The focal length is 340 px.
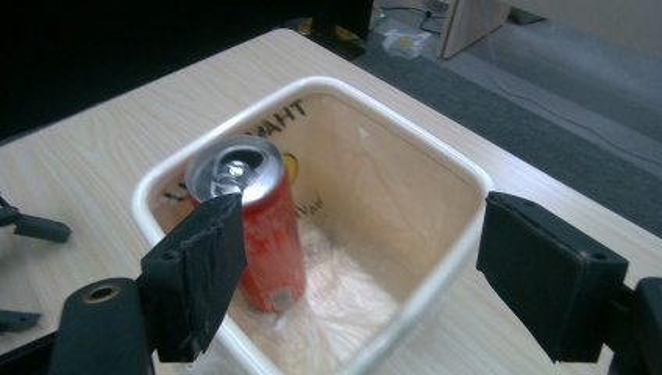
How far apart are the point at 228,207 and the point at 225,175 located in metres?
0.101

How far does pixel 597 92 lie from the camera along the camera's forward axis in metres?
1.449

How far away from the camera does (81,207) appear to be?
0.352 meters

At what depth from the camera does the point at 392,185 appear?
25.2 centimetres

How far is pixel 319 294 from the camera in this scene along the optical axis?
0.294 m

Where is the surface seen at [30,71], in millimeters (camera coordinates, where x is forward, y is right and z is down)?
(738, -656, -254)

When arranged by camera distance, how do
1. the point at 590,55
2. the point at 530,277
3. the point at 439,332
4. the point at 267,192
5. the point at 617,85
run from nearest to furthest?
the point at 530,277 < the point at 267,192 < the point at 439,332 < the point at 617,85 < the point at 590,55

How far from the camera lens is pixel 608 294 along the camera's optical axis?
63 mm

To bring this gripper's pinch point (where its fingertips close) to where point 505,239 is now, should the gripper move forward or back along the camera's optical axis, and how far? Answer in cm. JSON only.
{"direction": "back", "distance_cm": 2.8}

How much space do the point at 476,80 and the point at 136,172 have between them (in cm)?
148.1

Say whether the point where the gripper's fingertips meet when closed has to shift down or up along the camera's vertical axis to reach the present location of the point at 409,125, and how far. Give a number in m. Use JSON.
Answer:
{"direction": "up", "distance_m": 0.045}

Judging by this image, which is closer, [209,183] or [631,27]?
[209,183]

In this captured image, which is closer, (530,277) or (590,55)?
(530,277)

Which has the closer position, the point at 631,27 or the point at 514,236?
the point at 514,236

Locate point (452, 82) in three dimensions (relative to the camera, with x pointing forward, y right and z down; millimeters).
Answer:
(1482, 532, -461)

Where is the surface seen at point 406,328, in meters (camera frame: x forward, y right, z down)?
(0.143, 0.032, 0.060)

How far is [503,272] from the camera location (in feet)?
0.278

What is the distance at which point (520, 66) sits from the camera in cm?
155.9

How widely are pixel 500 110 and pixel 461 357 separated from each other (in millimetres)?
1336

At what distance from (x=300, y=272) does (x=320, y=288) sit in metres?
0.044

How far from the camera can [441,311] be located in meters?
0.289

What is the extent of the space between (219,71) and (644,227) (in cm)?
131.5

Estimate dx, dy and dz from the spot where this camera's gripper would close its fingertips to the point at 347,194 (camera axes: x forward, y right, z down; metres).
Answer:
(0.187, 0.006, 0.000)

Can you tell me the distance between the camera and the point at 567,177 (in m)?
1.177

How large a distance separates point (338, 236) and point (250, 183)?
6.26 inches

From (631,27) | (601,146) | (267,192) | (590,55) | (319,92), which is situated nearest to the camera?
(267,192)

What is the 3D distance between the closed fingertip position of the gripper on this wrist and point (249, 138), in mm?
114
